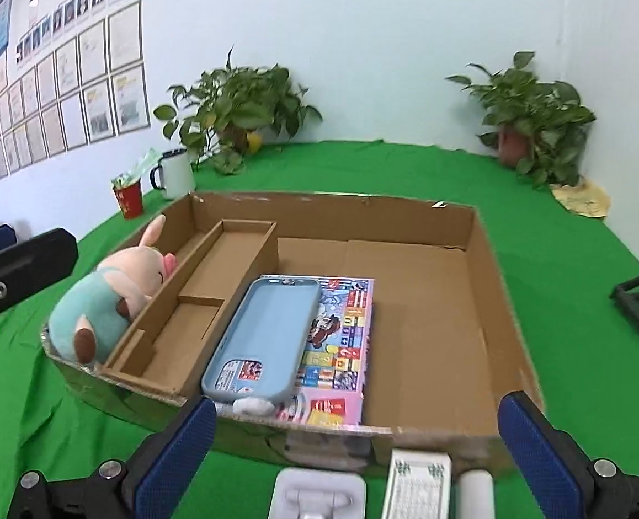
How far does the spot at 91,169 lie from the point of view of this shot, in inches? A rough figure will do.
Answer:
62 in
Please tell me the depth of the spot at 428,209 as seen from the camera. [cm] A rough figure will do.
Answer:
45 cm
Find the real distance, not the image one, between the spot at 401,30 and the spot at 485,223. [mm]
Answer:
808 mm
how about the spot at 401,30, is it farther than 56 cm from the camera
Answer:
yes
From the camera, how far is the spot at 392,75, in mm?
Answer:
1035 mm
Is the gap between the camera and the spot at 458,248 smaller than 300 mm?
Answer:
no
